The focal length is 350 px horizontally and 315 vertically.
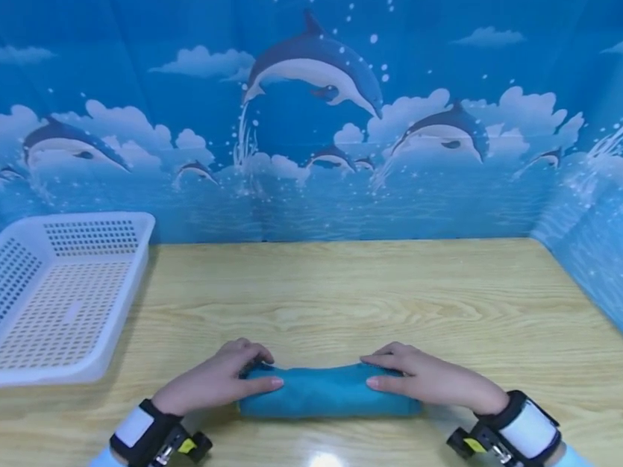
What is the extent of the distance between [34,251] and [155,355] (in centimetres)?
34.8

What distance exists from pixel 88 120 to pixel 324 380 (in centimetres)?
52.2

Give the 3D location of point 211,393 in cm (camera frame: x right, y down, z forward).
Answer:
(-11.0, 19.4, 38.0)

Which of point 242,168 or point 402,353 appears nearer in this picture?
point 402,353

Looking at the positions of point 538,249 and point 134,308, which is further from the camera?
point 538,249

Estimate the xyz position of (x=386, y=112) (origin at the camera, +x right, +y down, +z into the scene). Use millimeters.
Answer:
(107, -193, 520)

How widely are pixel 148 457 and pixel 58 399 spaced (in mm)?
214

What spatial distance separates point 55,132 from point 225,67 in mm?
286

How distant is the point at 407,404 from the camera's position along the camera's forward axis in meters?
0.444

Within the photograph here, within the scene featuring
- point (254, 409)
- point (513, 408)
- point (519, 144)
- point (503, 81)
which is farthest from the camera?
point (519, 144)

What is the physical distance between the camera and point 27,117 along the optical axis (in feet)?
1.594

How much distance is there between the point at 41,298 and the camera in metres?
0.596

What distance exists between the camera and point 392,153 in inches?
22.70

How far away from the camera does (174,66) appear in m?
0.449

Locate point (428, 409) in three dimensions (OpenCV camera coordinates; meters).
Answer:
(0.151, 0.253, 0.469)

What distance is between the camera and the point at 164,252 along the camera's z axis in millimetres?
714

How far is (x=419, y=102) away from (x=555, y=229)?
1.435 ft

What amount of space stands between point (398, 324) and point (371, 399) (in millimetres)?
175

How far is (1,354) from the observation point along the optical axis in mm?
507

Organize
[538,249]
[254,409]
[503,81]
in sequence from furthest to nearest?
1. [538,249]
2. [503,81]
3. [254,409]

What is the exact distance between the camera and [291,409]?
0.434 m

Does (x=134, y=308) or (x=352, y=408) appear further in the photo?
(x=134, y=308)

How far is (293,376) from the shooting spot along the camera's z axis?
44.6cm
